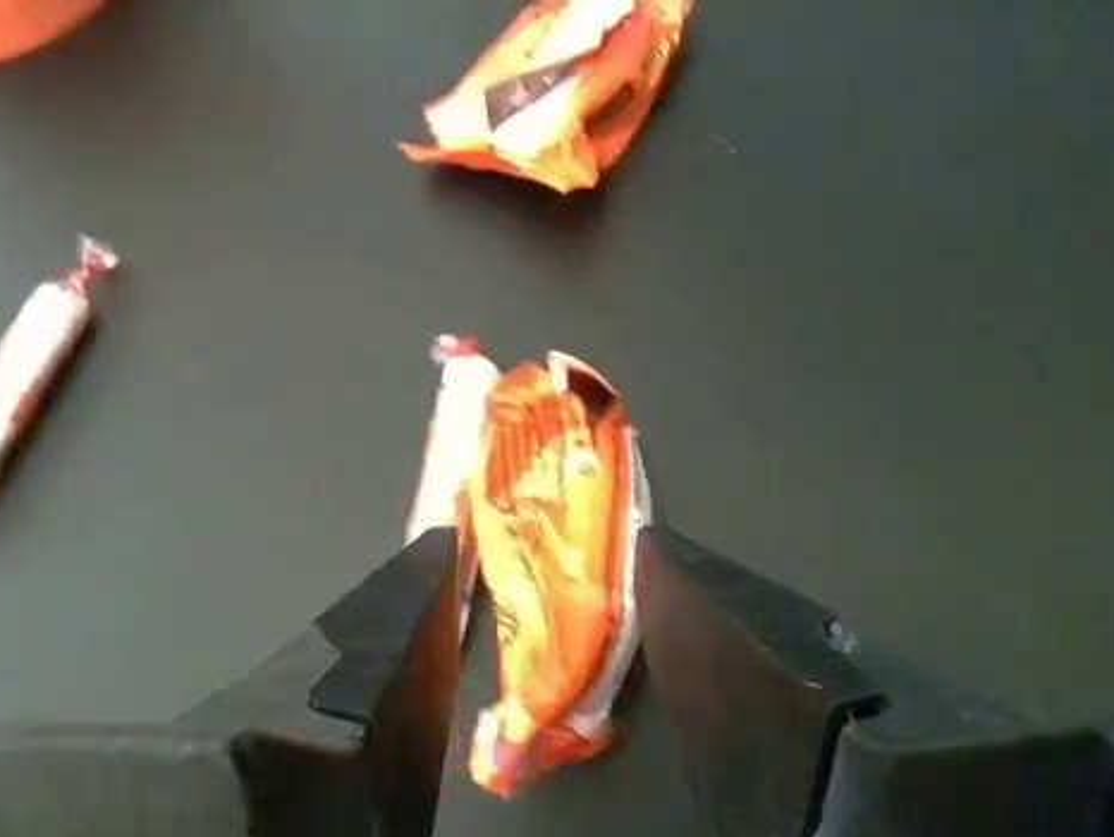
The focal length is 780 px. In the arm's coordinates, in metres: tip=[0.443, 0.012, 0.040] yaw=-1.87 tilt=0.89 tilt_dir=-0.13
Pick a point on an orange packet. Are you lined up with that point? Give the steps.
Orange packet: at (560, 505)
Going straight down, the gripper lands at: (568, 604)
Error right in the image: about 0.000 m
Error up in the image: about 0.018 m
Image right, in the arm's axes = (cos(yaw), sin(yaw)) = (cos(-1.87), sin(-1.87)) = (-0.295, -0.956)
Image up, in the arm's axes = (-sin(yaw), cos(yaw)) = (0.956, -0.295)
Move = error right * image right + error up * image up = 0.000 * (-0.295, -0.956) + 0.018 * (0.956, -0.295) = (0.017, -0.005) m
Goal = tip + move = (0.443, 0.012) + (0.017, -0.005) = (0.460, 0.007) m
Length of the move = sqrt(0.017^2 + (-0.005)^2) = 0.018 m
Lined up (within 0.02 m)? 0.018 < 0.02, so yes
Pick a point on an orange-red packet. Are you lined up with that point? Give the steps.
Orange-red packet: at (539, 118)
Going straight down, the gripper lands at: (568, 604)
Error right in the image: about 0.000 m
Error up in the image: about 0.115 m
Image right, in the arm's axes = (cos(yaw), sin(yaw)) = (cos(-1.87), sin(-1.87)) = (-0.295, -0.956)
Image up, in the arm's axes = (-sin(yaw), cos(yaw)) = (0.956, -0.295)
Move = error right * image right + error up * image up = 0.000 * (-0.295, -0.956) + 0.115 * (0.956, -0.295) = (0.110, -0.034) m
Goal = tip + move = (0.443, 0.012) + (0.110, -0.034) = (0.553, -0.022) m
Length of the move = sqrt(0.110^2 + (-0.034)^2) = 0.115 m
Lined up (within 0.02 m)? 0.115 >= 0.02, so no
